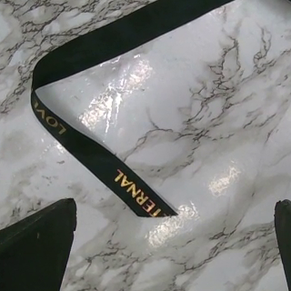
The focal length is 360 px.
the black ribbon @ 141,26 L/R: left
